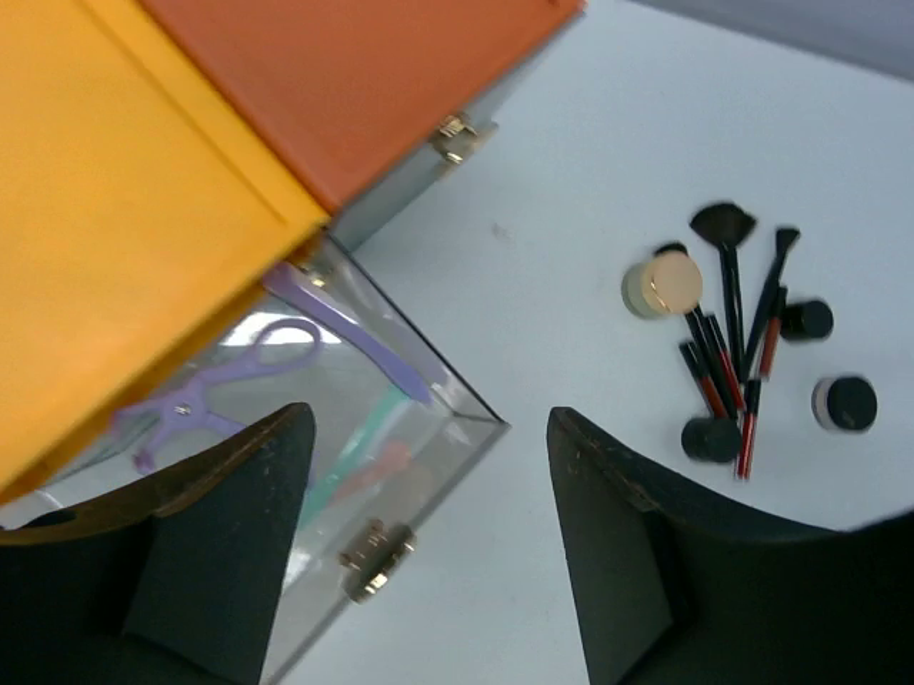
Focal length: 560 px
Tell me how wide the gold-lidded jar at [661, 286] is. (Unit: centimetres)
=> It's about 7.0 centimeters across.
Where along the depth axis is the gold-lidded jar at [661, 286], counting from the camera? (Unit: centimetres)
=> Looks like 49.3 centimeters.
